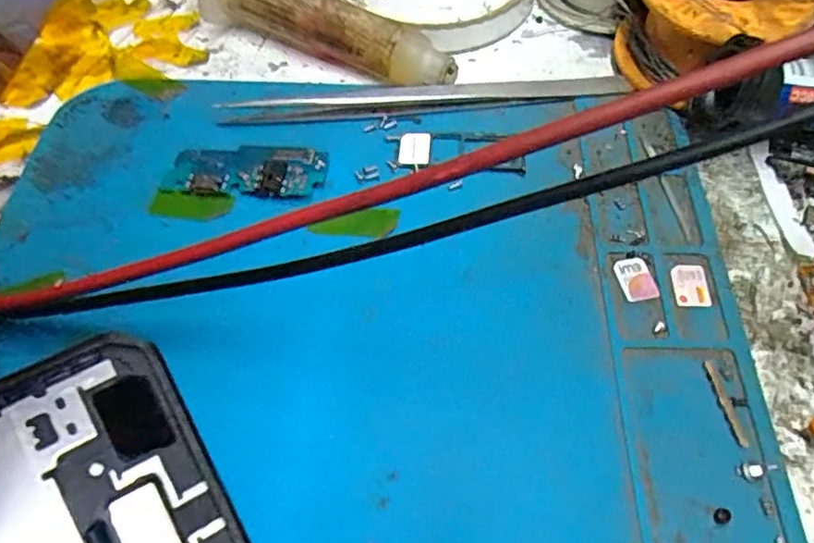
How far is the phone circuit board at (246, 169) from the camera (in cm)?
17.5
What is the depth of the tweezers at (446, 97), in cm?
19.0
